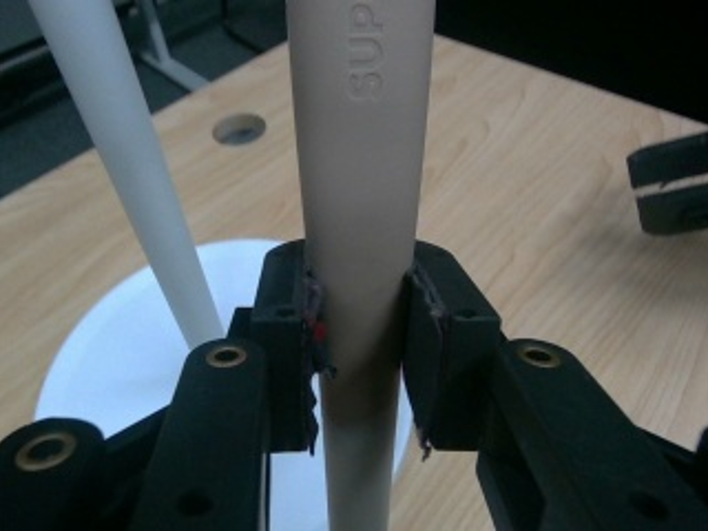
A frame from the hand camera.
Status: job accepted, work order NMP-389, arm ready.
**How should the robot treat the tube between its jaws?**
Keep a firm, even grip on it without squeezing too hard, and move it slowly so it doesn't knock the white pole nearby.

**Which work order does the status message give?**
The work order is NMP-389.

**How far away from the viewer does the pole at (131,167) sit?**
approx. 0.152 metres

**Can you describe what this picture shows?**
A black two-fingered gripper holds a pale, beige-looking tube with raised lettering, with a white pole and a round white base behind it on a wood-grain table.

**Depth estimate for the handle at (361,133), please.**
approx. 0.074 metres

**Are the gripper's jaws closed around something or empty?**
Closed around something

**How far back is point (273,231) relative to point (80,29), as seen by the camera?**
approx. 0.229 metres

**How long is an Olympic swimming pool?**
50 metres

